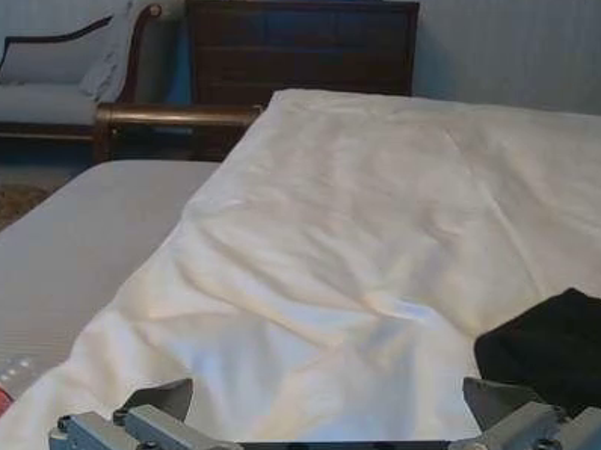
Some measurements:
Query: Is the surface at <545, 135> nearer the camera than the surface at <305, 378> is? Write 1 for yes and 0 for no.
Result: 0
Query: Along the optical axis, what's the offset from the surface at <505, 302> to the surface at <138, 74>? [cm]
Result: about 233.5 centimeters
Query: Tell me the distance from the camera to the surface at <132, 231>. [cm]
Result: about 119.6 centimeters
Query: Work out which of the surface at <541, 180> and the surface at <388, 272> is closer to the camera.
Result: the surface at <388, 272>
